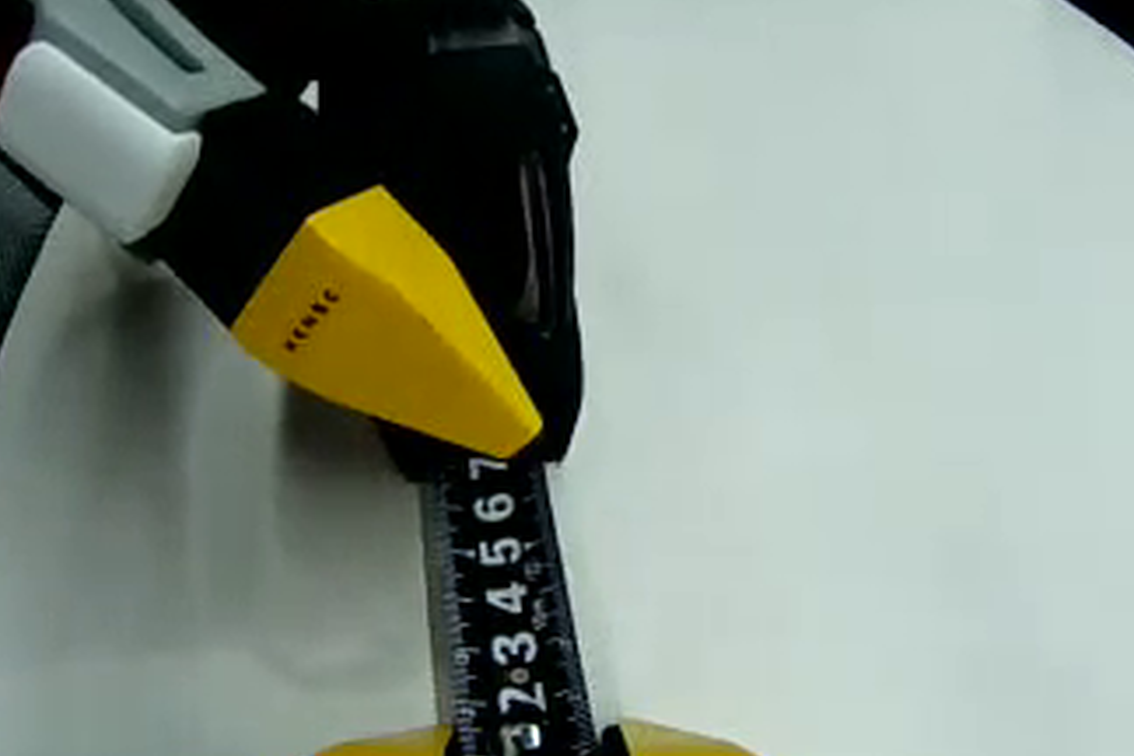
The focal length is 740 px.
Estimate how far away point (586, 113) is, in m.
0.247
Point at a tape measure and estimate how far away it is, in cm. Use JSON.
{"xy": [519, 701], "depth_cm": 11.7}
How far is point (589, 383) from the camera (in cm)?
17.5
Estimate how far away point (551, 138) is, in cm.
12.1
